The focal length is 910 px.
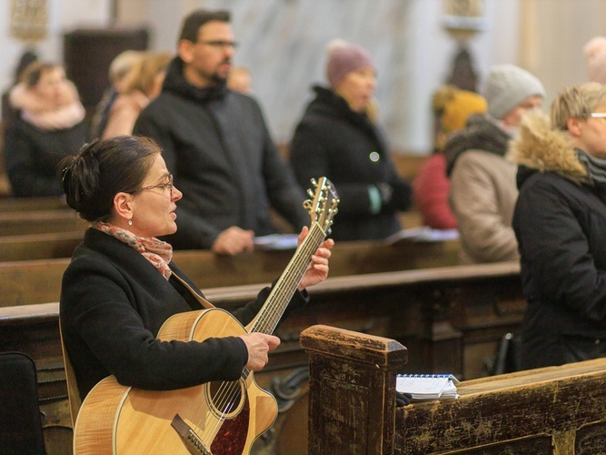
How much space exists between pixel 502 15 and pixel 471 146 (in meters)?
8.05

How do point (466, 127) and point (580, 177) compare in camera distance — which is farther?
point (466, 127)

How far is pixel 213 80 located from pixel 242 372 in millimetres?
2086

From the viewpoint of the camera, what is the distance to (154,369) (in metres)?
2.01

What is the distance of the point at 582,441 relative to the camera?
2535 millimetres

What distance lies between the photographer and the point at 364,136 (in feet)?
15.4

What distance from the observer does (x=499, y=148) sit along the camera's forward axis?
3987mm

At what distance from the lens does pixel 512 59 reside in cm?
1148

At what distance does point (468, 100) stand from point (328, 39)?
568cm

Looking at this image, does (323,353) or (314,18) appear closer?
(323,353)

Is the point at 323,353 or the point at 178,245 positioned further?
the point at 178,245

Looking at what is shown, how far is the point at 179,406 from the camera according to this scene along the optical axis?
6.91 feet

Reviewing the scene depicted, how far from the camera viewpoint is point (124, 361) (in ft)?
6.57

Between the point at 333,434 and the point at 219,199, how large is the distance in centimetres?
190

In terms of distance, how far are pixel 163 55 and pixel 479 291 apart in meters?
2.34

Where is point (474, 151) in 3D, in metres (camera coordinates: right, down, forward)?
(0.75, -0.33, 3.98)

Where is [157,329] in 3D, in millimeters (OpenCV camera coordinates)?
(-348, 245, 2181)

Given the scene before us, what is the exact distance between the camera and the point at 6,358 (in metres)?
2.47

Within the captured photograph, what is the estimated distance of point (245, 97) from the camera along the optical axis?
4.24m

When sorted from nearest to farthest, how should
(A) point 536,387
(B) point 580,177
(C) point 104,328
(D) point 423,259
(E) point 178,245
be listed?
(C) point 104,328 → (A) point 536,387 → (B) point 580,177 → (E) point 178,245 → (D) point 423,259

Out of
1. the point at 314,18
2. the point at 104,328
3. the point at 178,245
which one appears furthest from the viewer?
the point at 314,18

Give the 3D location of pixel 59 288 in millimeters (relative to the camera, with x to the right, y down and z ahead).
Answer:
(-945, 235, 3544)

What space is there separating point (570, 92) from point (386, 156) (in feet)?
5.69
